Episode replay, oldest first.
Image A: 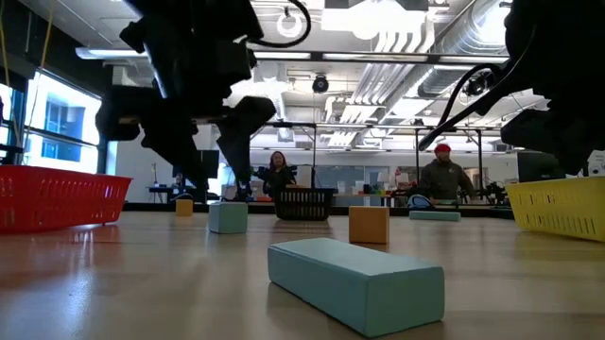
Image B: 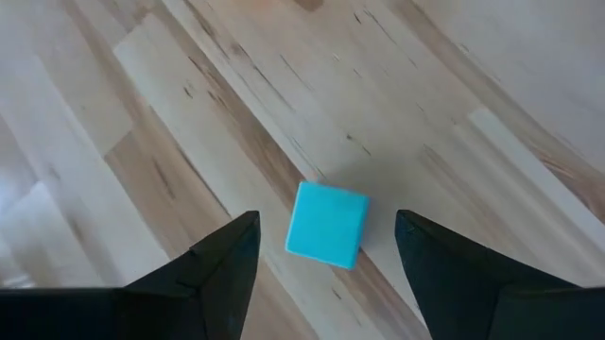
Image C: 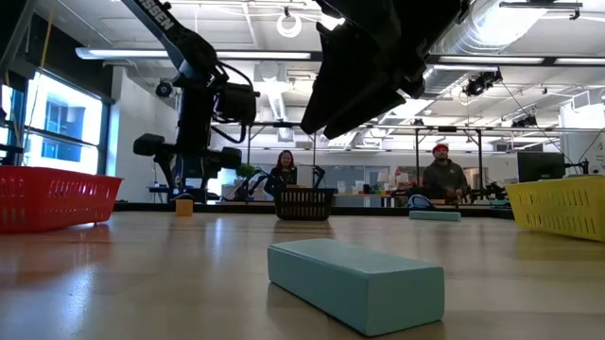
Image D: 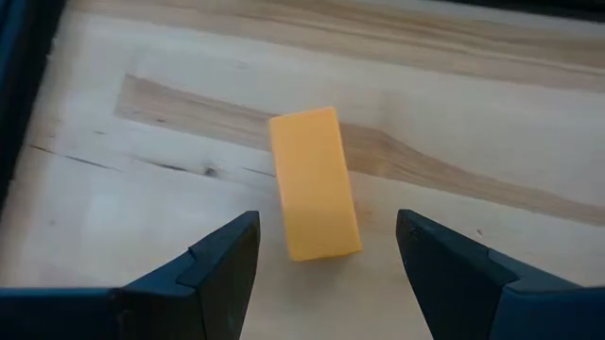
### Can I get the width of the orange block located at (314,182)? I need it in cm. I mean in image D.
3 cm

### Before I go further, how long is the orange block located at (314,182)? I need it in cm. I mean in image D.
6 cm

